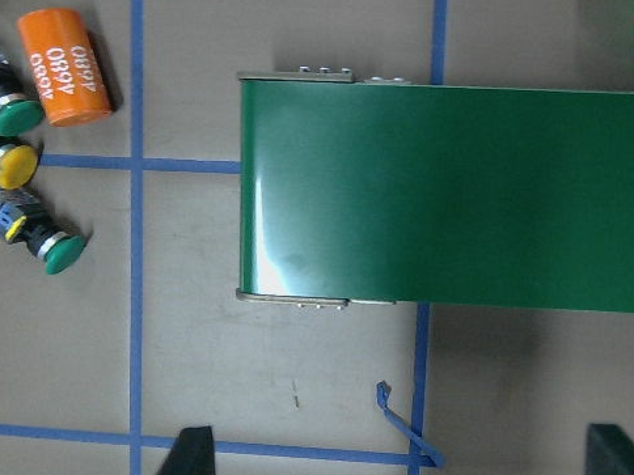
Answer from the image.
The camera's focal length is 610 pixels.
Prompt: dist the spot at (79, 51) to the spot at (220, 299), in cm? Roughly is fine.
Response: 22 cm

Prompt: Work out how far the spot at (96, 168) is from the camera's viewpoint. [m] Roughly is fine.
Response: 0.51 m

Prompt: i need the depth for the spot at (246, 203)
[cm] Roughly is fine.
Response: 43 cm

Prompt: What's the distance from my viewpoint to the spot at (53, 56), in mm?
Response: 452 mm

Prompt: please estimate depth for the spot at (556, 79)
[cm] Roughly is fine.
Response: 46 cm

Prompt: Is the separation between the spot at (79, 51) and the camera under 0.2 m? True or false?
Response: false

